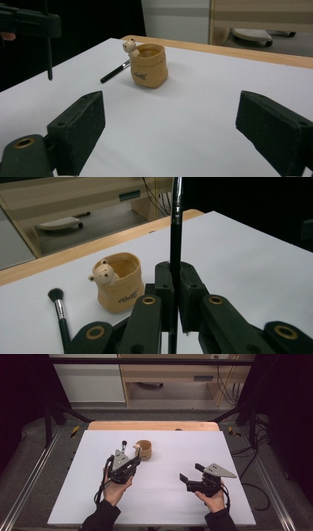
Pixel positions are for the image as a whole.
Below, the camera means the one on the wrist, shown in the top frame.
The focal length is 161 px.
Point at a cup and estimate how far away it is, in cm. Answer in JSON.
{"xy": [149, 66], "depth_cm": 32.3}
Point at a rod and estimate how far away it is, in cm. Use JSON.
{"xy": [49, 64], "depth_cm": 22.2}
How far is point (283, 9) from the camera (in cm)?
109.8
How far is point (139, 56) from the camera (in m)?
0.368
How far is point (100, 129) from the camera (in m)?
0.088
